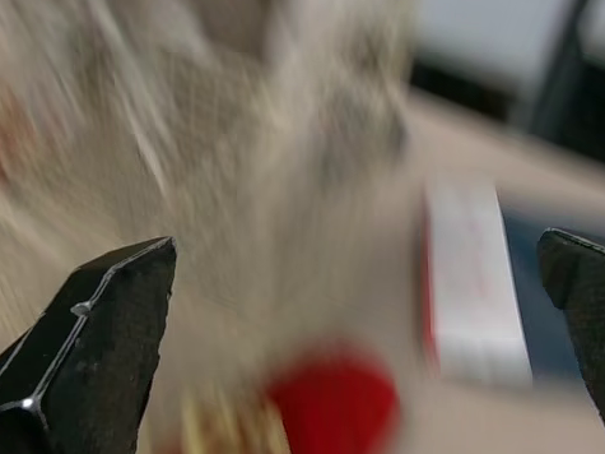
1. Checking: how far is point x=242, y=441 from my camera right now, in millimeters? Write numbers in words.
two hundred thirteen millimetres
2. For point x=450, y=216 and point x=569, y=236, which is farther from the camera?
point x=450, y=216
3. whether point x=87, y=440 is farther from the viewer than point x=415, y=352
no
4. What's the camera's distance to point x=438, y=228, in millimeters? Write numbers in words.
three hundred fifty-eight millimetres
5. Where along the depth axis is point x=461, y=197, counting from the camera, in millimeters? Write numbers in words.
three hundred ninety millimetres
